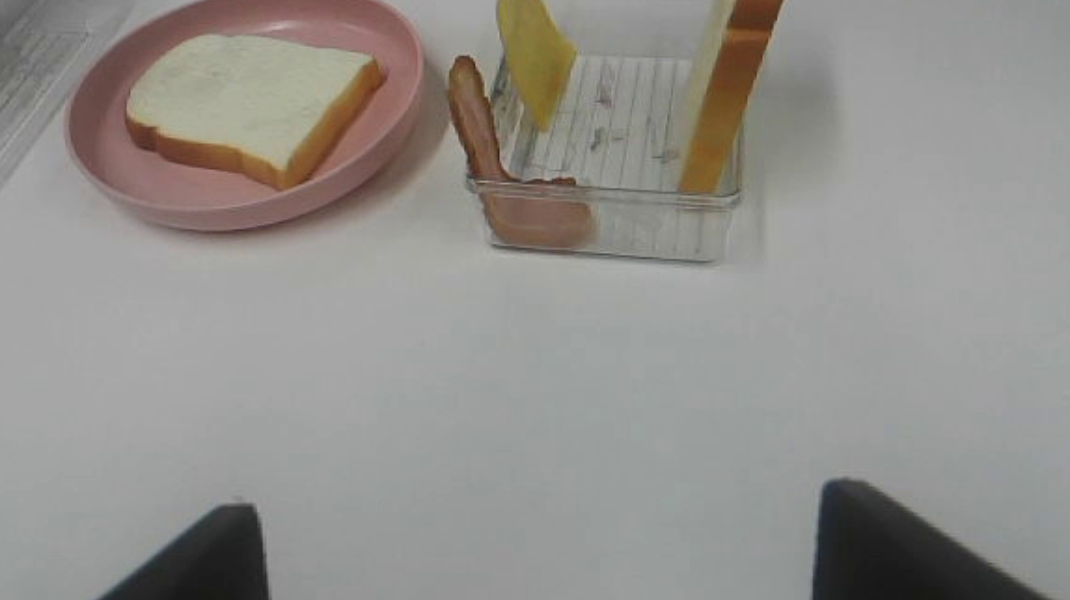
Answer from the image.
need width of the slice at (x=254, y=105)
Approximately 128 mm.

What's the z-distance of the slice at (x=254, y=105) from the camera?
I'd estimate 531 mm.

